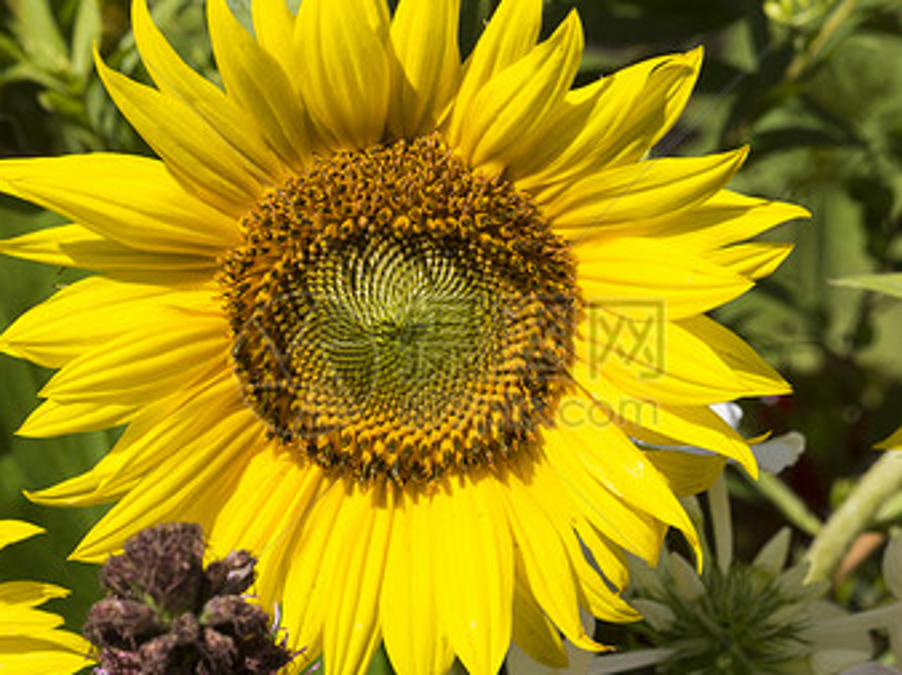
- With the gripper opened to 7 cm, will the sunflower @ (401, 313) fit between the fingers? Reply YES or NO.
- NO
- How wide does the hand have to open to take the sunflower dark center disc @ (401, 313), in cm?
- 4.6 cm
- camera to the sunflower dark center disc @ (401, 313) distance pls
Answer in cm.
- 36.9 cm
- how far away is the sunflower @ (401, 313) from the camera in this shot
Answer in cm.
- 36.9 cm
